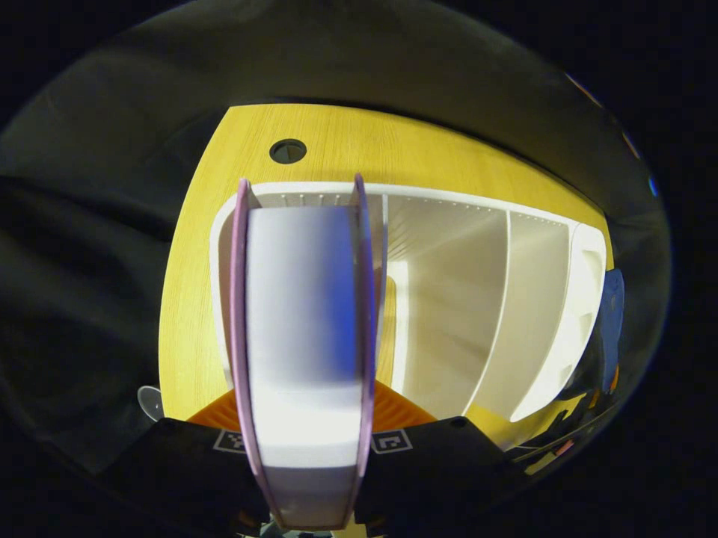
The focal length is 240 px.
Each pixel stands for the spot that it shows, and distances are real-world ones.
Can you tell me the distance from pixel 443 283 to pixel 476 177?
27.7cm

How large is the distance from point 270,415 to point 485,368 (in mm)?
158

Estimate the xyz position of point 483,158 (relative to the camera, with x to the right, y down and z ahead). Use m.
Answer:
(0.257, -0.241, 0.379)

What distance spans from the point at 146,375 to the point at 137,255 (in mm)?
551

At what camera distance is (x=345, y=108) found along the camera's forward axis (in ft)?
1.092

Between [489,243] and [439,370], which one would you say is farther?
[439,370]

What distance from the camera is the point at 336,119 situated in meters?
0.329

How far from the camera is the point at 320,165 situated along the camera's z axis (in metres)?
0.316

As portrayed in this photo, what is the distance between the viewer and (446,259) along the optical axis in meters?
0.228

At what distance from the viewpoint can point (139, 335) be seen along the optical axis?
43.4 centimetres

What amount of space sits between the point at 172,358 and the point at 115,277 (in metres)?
0.298

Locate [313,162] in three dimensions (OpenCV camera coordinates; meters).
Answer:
(-0.060, -0.178, 0.315)

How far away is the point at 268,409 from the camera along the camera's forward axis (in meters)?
0.056

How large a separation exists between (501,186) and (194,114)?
0.573 meters

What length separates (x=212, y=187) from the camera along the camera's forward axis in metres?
0.282

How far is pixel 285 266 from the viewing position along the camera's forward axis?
6.8cm

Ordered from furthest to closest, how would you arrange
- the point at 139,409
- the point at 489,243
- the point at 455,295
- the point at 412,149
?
the point at 139,409
the point at 412,149
the point at 455,295
the point at 489,243

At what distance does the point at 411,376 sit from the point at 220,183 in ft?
1.341

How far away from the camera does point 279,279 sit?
0.067 m

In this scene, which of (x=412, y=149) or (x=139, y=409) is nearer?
(x=412, y=149)

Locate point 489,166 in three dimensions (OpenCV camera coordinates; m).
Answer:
(0.267, -0.224, 0.380)

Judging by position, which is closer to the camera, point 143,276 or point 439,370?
point 439,370

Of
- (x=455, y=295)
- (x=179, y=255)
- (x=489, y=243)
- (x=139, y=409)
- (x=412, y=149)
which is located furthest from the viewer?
(x=139, y=409)
